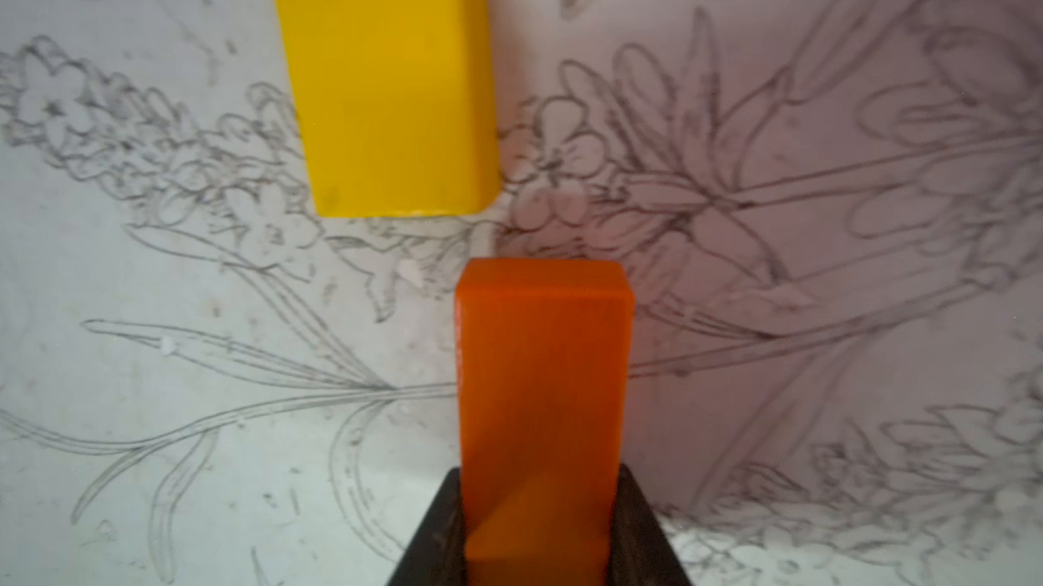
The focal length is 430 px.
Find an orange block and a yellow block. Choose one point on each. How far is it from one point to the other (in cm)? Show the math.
Orange block: at (542, 378), depth ≈ 7.3 cm
Yellow block: at (386, 47), depth ≈ 7.0 cm
Gap in the image plane ≈ 5.7 cm
Depth gap = 7.3 − 7.0 = 0.3 cm
Straight-line distance = √(gap in the image plane² + depth gap²) = √(5.7² + 0.3²) = 5.7 cm
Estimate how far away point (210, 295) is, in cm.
10.0
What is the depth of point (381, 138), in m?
0.074
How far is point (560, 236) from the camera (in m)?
0.085
